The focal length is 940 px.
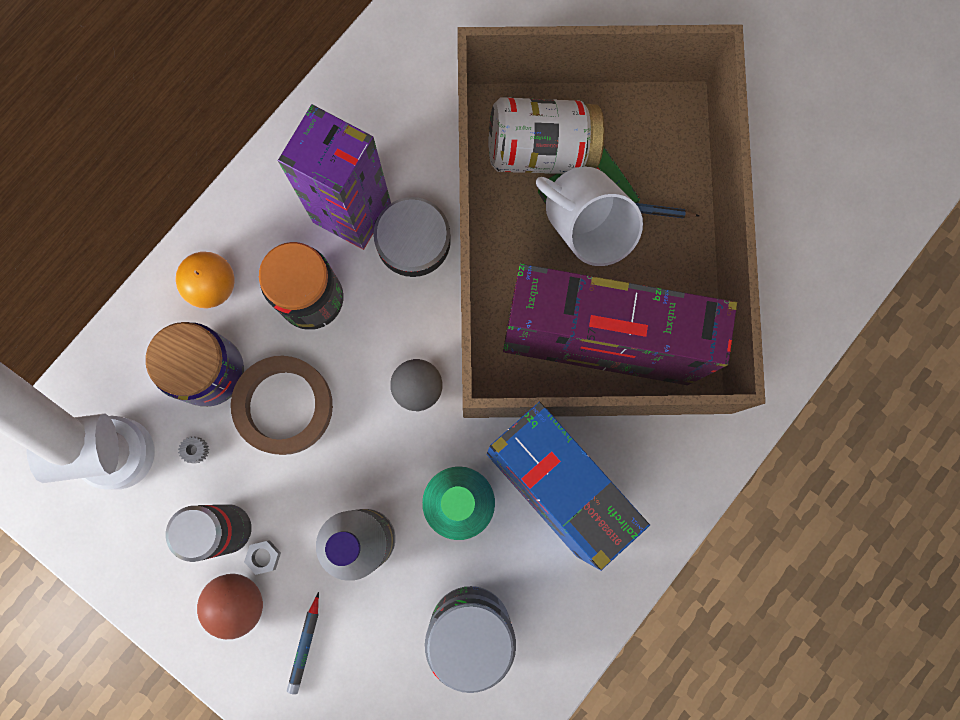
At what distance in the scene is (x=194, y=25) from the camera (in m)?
1.199

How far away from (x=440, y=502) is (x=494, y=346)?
9.85 inches

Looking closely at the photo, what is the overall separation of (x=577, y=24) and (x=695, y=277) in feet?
1.094

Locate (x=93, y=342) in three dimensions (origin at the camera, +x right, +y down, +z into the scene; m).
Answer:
(-0.433, -0.020, 1.049)

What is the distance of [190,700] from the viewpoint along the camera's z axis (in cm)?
157.6

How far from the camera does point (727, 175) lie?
101.7 cm

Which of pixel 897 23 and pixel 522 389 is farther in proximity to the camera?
pixel 897 23

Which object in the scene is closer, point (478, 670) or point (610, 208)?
point (478, 670)

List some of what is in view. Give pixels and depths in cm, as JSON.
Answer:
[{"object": "gear", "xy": [187, 450], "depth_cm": 102.0}, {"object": "jar", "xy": [545, 135], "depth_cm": 97.3}]

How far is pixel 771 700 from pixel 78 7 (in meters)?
1.451

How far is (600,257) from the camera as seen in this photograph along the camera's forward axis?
980mm

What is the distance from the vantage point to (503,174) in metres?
1.079

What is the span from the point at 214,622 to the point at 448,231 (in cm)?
47.9

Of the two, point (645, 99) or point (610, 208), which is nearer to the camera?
point (610, 208)

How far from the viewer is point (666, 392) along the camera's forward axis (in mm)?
1045

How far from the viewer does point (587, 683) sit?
100.2cm

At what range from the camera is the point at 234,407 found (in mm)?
1016

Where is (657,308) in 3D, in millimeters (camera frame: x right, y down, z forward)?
(168, -49, 887)
